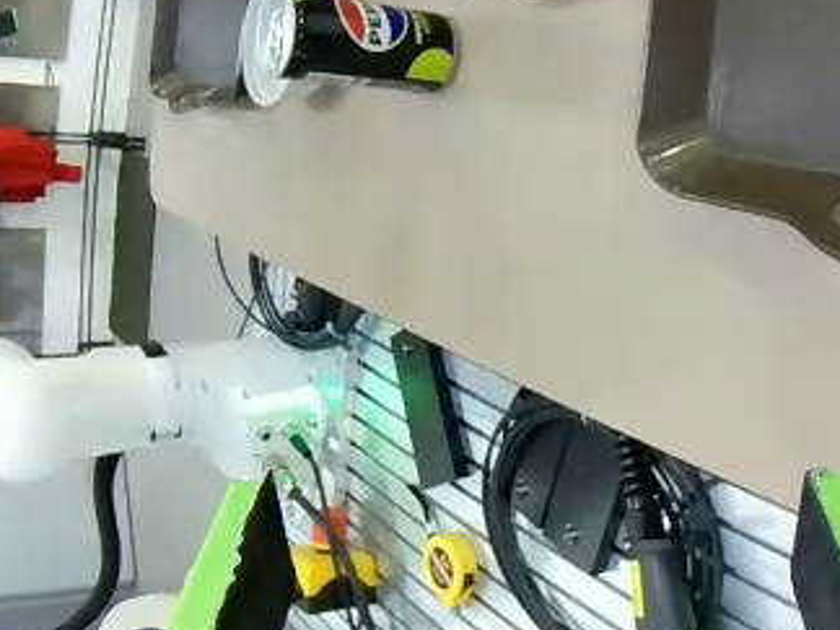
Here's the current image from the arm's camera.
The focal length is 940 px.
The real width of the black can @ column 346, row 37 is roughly 2 inches.
